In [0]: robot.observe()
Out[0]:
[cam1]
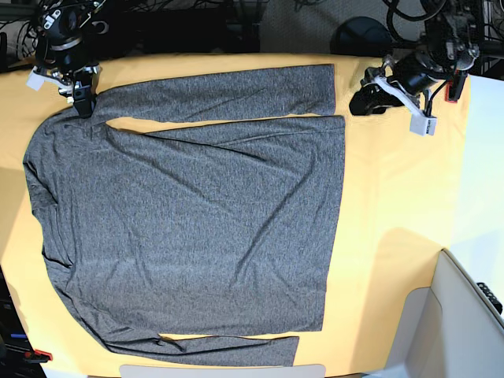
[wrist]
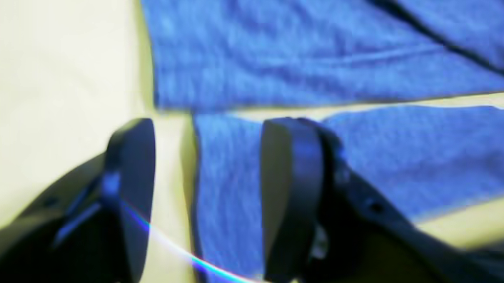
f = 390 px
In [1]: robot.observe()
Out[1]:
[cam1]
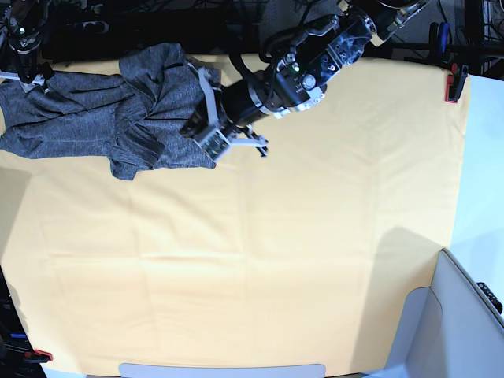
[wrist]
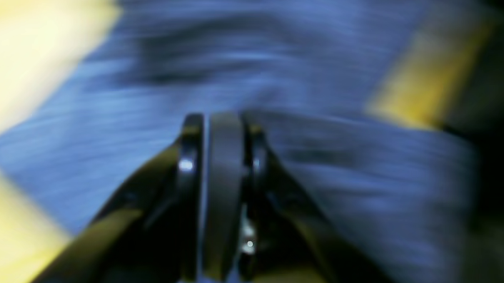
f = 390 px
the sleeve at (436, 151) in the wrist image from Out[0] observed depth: 28.3 centimeters
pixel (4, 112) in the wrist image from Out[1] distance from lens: 20.3 centimeters
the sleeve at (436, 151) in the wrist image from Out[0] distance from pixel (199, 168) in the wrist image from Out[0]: 18.4 centimeters
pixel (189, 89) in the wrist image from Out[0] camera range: 18.3 centimeters
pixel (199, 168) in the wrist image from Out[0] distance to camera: 18.3 centimeters
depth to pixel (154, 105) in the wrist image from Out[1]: 21.2 centimeters
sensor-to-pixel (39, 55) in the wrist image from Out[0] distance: 15.5 centimeters
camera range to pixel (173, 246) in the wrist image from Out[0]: 18.2 centimeters
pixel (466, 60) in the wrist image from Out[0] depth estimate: 30.3 centimeters
